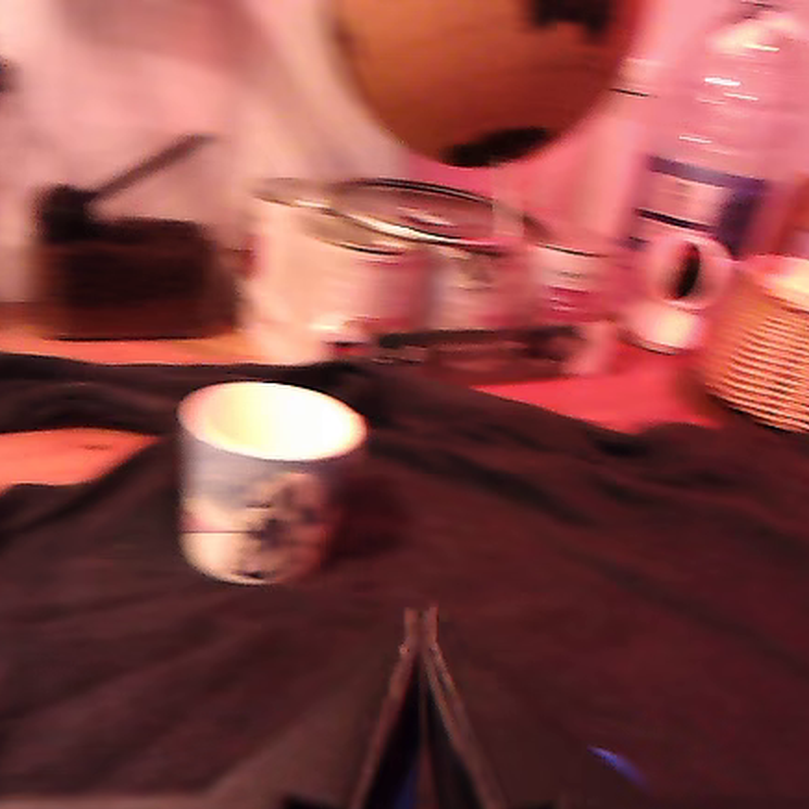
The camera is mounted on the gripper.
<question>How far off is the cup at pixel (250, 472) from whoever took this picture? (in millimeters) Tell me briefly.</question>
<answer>The cup at pixel (250, 472) sits 392 mm from the camera.</answer>
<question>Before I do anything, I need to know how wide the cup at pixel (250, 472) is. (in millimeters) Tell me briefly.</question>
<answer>The width of the cup at pixel (250, 472) is 84 mm.</answer>
